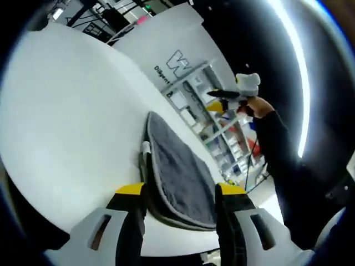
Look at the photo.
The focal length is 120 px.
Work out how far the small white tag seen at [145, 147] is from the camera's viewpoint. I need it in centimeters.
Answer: 15 cm.
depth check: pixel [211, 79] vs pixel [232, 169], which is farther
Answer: Pixel [232, 169].
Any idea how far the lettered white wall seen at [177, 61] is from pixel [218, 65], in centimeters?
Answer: 108 cm.
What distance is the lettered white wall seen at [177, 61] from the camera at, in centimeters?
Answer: 240 cm.
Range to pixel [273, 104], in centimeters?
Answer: 218 cm.
